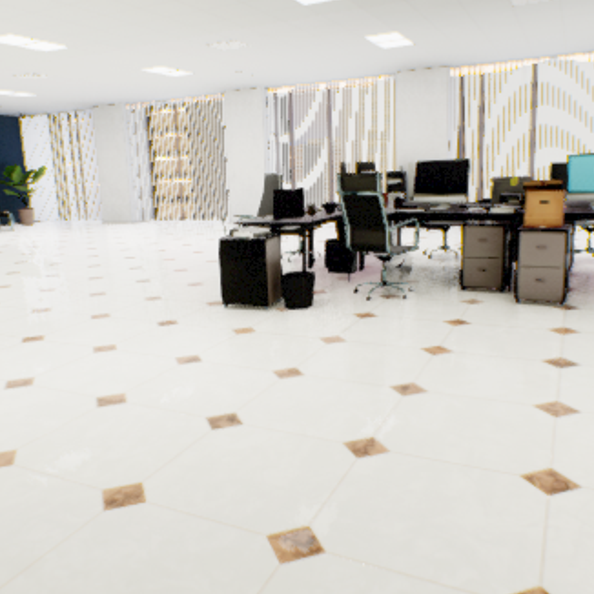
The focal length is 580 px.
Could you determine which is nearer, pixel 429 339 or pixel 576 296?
pixel 429 339

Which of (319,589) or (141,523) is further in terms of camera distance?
(141,523)

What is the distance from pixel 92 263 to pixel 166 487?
263 inches

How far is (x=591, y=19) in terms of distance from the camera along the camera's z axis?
7.73 meters

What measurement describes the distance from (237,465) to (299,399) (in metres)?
0.76

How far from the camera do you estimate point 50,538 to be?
6.74ft

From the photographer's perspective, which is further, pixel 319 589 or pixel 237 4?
pixel 237 4

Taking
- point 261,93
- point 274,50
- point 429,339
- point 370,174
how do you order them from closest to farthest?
1. point 429,339
2. point 370,174
3. point 274,50
4. point 261,93

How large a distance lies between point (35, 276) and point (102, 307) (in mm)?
2478

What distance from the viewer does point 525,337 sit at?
13.8 ft

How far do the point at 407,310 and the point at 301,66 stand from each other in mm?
6716

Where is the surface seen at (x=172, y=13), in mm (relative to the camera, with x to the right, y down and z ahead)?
(-1411, -3190, 6404)

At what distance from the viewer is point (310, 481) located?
7.82 feet

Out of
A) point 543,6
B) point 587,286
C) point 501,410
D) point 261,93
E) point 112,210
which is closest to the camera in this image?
point 501,410

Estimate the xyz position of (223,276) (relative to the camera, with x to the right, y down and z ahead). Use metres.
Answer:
(-0.68, -0.20, 5.28)

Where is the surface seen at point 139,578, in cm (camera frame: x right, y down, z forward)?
(-50, 88, 185)

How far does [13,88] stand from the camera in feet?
36.3

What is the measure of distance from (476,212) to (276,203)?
1.95 metres

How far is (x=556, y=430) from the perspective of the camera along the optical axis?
2.77m

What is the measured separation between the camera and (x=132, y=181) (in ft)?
48.9

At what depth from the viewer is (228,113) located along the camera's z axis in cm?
1315

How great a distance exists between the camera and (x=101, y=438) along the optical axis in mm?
2816

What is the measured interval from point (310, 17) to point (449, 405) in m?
5.48
